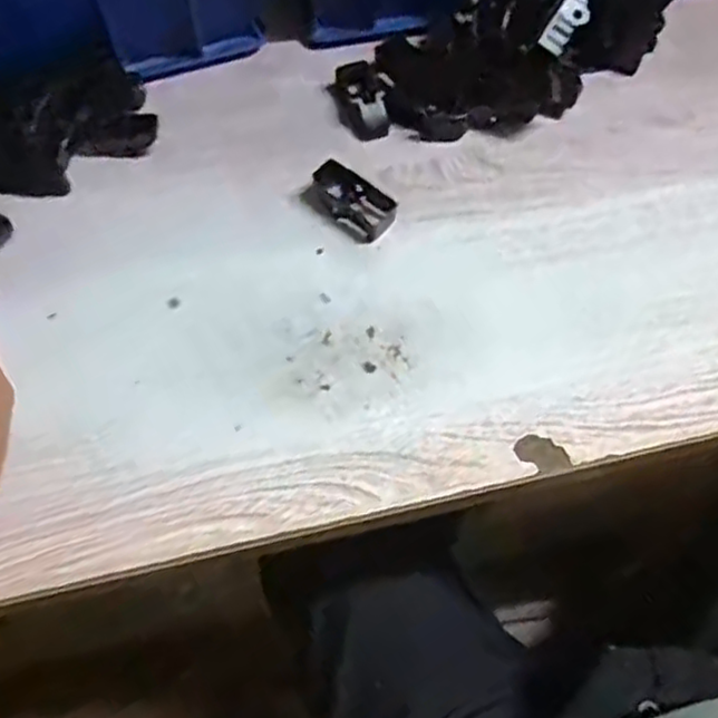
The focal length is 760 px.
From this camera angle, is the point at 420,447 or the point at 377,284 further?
the point at 377,284

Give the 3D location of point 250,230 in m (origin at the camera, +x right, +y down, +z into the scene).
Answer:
(-0.063, -0.074, 0.436)

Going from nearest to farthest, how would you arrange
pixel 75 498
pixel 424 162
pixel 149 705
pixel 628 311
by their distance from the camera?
1. pixel 75 498
2. pixel 628 311
3. pixel 424 162
4. pixel 149 705

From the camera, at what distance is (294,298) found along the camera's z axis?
0.418m

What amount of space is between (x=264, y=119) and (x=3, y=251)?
172 mm

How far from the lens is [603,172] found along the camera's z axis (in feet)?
1.482

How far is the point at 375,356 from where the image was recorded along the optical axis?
0.402 m

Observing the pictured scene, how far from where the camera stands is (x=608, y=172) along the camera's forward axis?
0.453 metres

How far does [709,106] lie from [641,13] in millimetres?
72

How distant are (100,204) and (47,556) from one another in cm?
20.0

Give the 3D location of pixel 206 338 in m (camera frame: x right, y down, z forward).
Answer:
(-0.082, -0.011, 0.407)

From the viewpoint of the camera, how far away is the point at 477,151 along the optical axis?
1.507 feet

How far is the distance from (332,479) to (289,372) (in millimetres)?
63

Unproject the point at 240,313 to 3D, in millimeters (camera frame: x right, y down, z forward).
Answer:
(-65, -25, 414)

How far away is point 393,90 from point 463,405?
0.208 m

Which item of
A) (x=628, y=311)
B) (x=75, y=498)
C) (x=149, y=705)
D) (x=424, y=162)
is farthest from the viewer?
(x=149, y=705)

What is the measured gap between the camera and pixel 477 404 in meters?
0.388

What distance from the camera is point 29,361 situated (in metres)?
0.393

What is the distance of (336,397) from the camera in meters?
0.391

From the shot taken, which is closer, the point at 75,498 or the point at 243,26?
the point at 75,498

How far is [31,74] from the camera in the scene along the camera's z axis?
0.452 m

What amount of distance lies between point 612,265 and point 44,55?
35.6cm

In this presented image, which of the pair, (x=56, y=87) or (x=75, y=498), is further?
(x=56, y=87)
